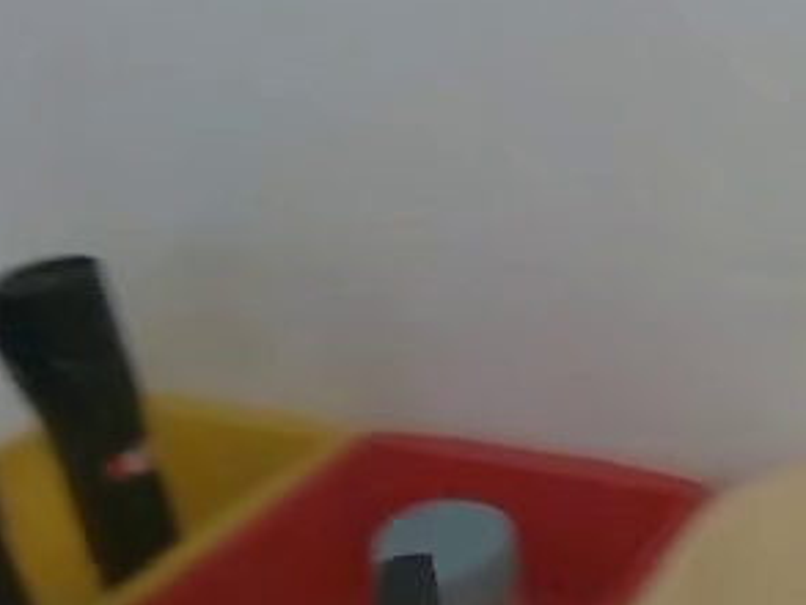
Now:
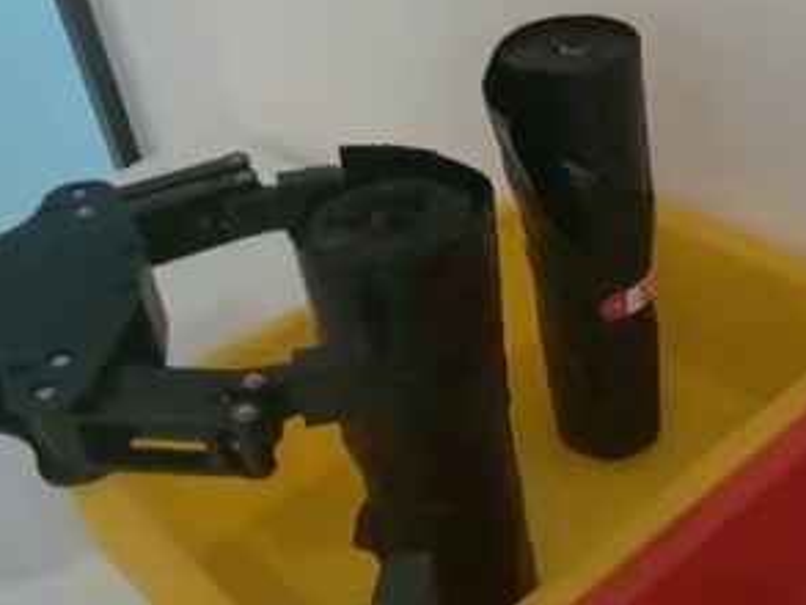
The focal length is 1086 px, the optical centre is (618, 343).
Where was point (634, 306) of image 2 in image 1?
[136, 468]
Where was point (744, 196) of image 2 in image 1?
[231, 379]
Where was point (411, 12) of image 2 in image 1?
out of view
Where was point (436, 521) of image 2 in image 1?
out of view
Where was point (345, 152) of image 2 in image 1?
out of view
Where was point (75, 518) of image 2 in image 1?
out of view
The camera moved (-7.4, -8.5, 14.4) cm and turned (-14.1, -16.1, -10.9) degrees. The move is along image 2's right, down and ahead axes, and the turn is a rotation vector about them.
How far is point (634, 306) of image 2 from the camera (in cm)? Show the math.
Same point in image 1: (136, 468)
Lens distortion: small
Without the rotation = (136, 468) rotated by (14.1, 16.1, 10.9) degrees = (476, 140)
Parallax in y = 140 - 306 = -166 px
Pixels from centre = 140 - 343 = -203 px
Depth = (focal length × move down - pixels from centre × move ahead) / parallax = (1086 × (-8.5) - (-203) × 14.4) / (-166) = (-9231 - (-2923.2)) / (-166) = -6307.8 / (-166) = 38.0 cm
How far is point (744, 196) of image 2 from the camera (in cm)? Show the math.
Same point in image 1: (231, 379)
Lens distortion: small
Without the rotation = (231, 379) rotated by (14.1, 16.1, 10.9) degrees = (570, 70)
Parallax in x = 570 - 744 = -174 px
Pixels from centre = 570 - 618 = -48 px
Depth = (focal length × move right - pixels from centre × move ahead) / parallax = (1086 × (-7.4) - (-48) × 14.4) / (-174) = (-8036.4 - (-691.2)) / (-174) = -7345.2 / (-174) = 42.2 cm
